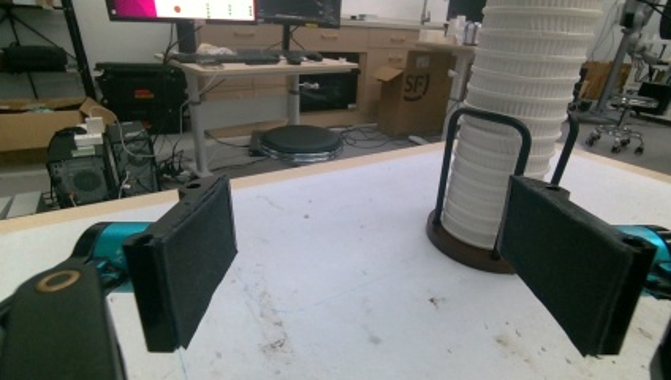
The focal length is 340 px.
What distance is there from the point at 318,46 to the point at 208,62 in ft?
4.516

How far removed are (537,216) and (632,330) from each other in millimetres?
242

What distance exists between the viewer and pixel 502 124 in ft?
0.843

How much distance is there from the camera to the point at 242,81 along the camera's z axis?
209.0 cm

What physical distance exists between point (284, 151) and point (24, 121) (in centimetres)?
164.4

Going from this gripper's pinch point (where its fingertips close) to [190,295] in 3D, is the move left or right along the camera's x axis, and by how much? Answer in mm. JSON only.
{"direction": "left", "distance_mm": 41}

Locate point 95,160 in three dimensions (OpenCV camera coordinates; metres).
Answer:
(-0.869, -0.105, 1.233)

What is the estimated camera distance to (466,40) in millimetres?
2149

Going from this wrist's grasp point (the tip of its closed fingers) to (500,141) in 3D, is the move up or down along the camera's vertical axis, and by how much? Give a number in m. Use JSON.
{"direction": "up", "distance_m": 0.044}

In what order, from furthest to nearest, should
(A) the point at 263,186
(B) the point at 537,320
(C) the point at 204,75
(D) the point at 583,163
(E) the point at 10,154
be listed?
(E) the point at 10,154
(C) the point at 204,75
(D) the point at 583,163
(A) the point at 263,186
(B) the point at 537,320

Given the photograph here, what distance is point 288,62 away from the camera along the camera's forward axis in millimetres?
1560

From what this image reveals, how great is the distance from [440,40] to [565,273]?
2497mm

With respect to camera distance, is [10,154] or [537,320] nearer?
[537,320]

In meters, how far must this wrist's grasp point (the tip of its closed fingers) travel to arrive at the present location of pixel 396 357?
0.141

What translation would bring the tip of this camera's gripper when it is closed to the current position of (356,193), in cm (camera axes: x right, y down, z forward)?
(1.6, -0.2, 30.0)

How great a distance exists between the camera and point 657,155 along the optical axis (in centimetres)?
276.6

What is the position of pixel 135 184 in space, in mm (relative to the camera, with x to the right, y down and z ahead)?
(-876, -23, 1493)

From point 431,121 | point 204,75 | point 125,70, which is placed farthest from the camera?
point 431,121

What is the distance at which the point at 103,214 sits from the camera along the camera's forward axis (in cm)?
34.8

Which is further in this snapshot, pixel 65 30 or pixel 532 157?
pixel 65 30

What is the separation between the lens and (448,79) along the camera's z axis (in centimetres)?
267.4

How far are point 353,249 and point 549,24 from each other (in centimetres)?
22.4

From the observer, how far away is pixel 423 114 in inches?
107.78

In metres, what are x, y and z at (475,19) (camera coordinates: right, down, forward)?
(1.113, -1.353, 2.718)

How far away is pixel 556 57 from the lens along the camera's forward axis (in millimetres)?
231

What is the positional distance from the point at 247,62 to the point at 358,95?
62.93 inches

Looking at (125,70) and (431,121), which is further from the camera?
(431,121)
